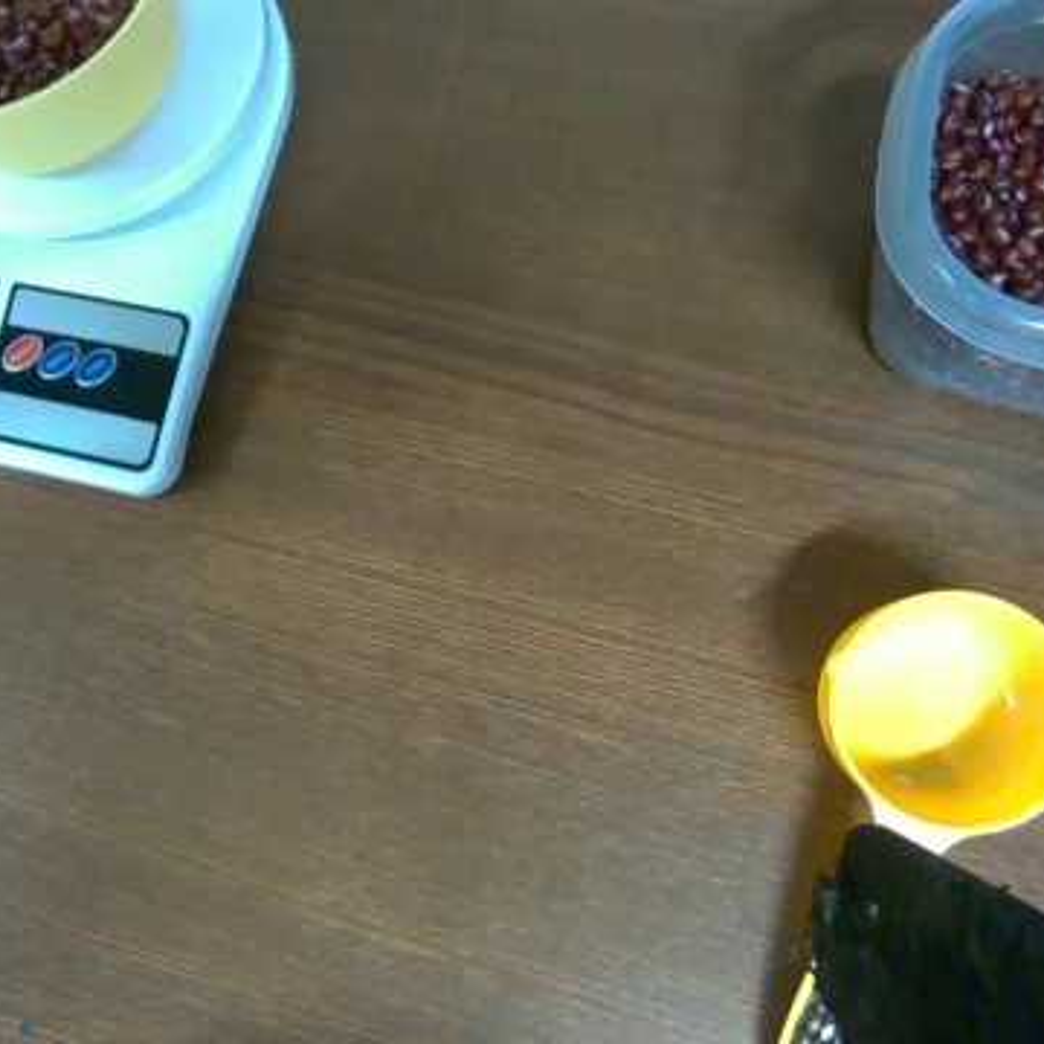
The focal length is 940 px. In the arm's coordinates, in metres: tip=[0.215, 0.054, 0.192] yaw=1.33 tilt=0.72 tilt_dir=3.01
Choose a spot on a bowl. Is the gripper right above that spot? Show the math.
Bowl: at (56, 129)
Where the gripper would land: (451, 824)
Error right in the image ≈ -0.117 m
Error up in the image ≈ 0.206 m
Image right, in the arm's axes = (cos(yaw), sin(yaw)) = (cos(1.33), sin(1.33)) = (0.238, 0.971)
Image up, in the arm's axes = (-sin(yaw), cos(yaw)) = (-0.971, 0.238)
Move = error right × image right + error up × image up = -0.117 × (0.238, 0.971) + 0.206 × (-0.971, 0.238) = (-0.228, -0.065) m
New position = tip + move = (0.215, 0.054) + (-0.228, -0.065) = (-0.013, -0.011) m
Length of the move = √((-0.228)² + (-0.065)²) = 0.237 m
Lined up (within 0.02 m)? 0.237 ≥ 0.02, so no
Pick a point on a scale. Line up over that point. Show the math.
Scale: at (18, 294)
Where the gripper would land: (451, 824)
Error right in the image ≈ -0.148 m
Error up in the image ≈ 0.176 m
Image right, in the arm's axes = (cos(yaw), sin(yaw)) = (cos(1.33), sin(1.33)) = (0.238, 0.971)
Image up, in the arm's axes = (-sin(yaw), cos(yaw)) = (-0.971, 0.238)
Move = error right × image right + error up × image up = -0.148 × (0.238, 0.971) + 0.176 × (-0.971, 0.238) = (-0.206, -0.102) m
New position = tip + move = (0.215, 0.054) + (-0.206, -0.102) = (0.009, -0.048) m
Length of the move = √((-0.206)² + (-0.102)²) = 0.230 m
Already lined up (within 0.02 m)? 0.230 ≥ 0.02, so no
